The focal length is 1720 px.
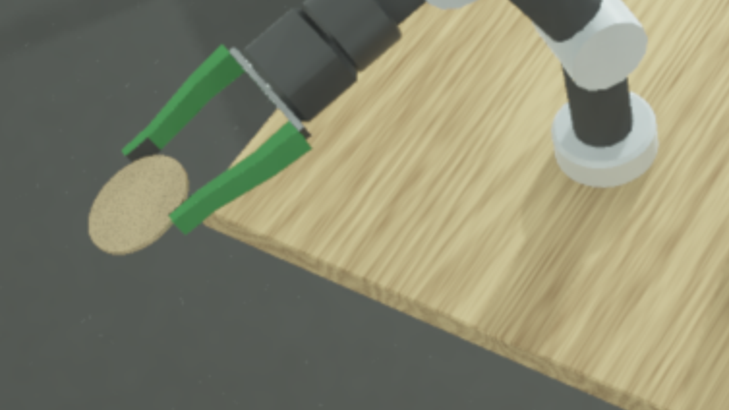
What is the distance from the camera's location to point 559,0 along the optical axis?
53.24 inches

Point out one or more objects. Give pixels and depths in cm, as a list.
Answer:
- coaster (138, 205): 135.1 cm

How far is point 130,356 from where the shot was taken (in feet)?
8.40

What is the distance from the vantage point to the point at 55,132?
2.88m

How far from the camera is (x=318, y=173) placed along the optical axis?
1.61 metres
